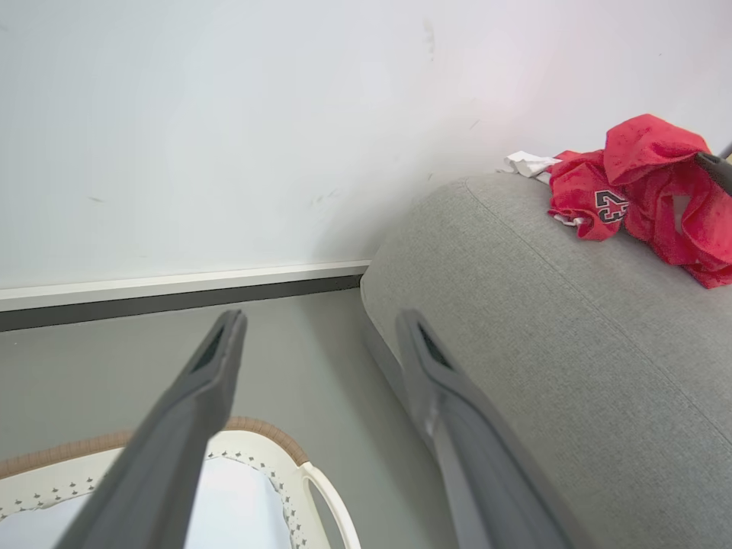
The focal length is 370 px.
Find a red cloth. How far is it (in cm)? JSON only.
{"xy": [618, 184], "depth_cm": 36.4}
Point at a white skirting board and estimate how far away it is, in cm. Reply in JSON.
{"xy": [82, 294], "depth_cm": 47.3}
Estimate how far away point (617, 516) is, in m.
0.300
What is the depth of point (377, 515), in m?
0.462
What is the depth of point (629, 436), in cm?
29.6
